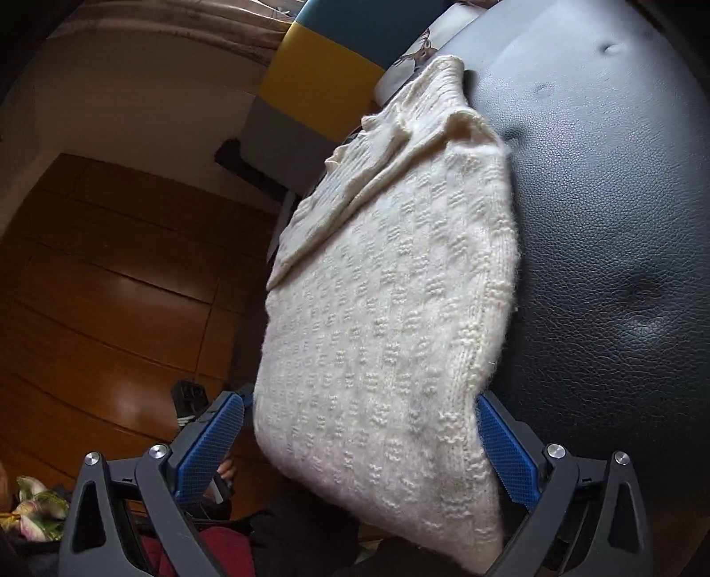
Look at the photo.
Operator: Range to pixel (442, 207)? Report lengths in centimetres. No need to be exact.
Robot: 17 cm
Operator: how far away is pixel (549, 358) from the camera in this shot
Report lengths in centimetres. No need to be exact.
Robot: 9 cm
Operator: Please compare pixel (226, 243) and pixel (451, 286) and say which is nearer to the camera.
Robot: pixel (451, 286)
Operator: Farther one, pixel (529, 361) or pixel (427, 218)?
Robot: pixel (427, 218)
